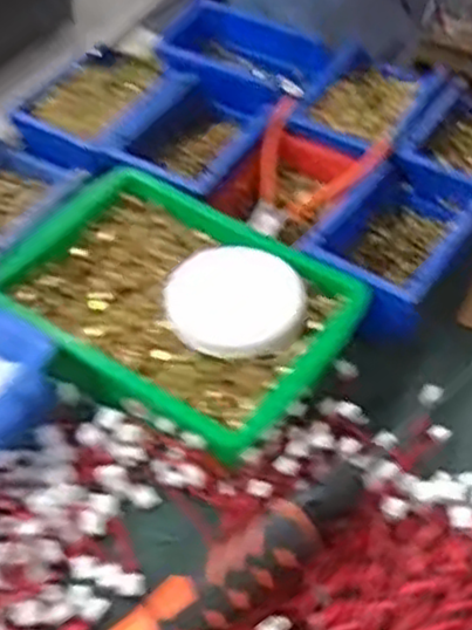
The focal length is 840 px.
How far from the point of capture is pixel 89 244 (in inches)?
27.13

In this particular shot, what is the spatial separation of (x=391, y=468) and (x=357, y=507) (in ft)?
0.162

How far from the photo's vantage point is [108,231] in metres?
0.697

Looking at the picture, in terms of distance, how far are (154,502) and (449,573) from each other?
0.682 ft

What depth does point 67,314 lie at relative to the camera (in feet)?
2.127

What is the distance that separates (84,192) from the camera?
2.297ft

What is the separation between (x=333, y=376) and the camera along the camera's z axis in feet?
2.202

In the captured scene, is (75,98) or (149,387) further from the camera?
(75,98)

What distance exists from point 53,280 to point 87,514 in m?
0.190

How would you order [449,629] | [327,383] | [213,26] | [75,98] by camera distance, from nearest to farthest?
1. [449,629]
2. [327,383]
3. [75,98]
4. [213,26]

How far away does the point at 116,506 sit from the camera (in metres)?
0.576

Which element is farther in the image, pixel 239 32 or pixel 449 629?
pixel 239 32

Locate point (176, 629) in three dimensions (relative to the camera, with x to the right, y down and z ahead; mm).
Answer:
(-36, 189, 493)

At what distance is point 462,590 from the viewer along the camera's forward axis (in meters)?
0.521

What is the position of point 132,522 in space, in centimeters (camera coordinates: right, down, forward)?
(-7.2, 14.6, 58.3)

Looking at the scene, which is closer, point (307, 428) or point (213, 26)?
point (307, 428)

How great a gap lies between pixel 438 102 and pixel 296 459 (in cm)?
39.8

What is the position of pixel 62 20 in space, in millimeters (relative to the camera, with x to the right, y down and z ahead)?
(-202, -343, 1030)

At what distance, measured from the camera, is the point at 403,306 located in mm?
644

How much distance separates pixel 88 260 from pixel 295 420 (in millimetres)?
220

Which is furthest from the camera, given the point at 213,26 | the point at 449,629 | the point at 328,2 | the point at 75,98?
the point at 328,2

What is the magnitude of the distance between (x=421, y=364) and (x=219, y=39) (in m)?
0.417

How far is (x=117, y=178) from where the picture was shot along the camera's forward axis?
2.322 feet
